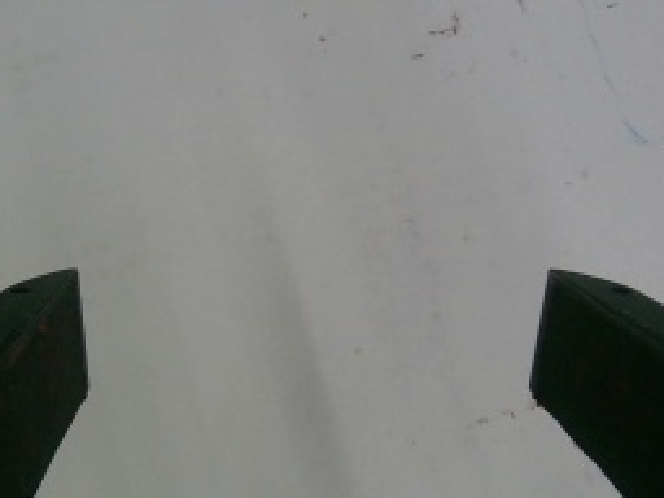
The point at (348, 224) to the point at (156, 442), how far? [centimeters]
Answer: 11.8
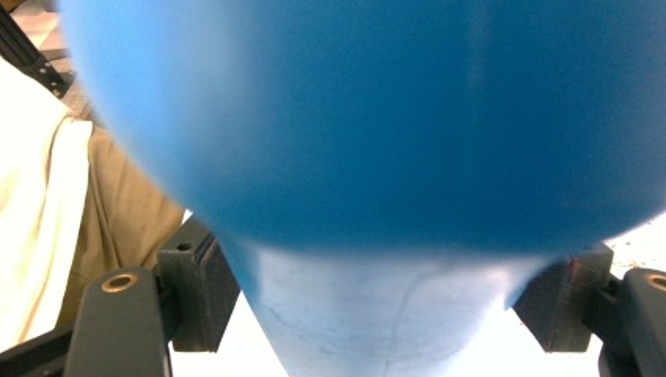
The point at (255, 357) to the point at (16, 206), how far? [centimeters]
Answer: 22.2
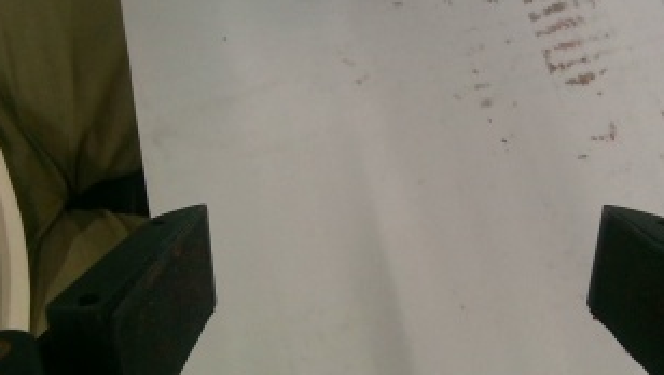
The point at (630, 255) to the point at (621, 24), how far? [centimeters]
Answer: 22.8
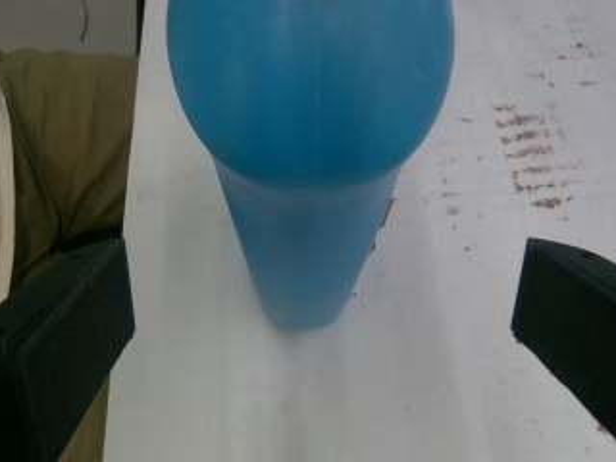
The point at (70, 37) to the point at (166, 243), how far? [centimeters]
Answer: 121.5
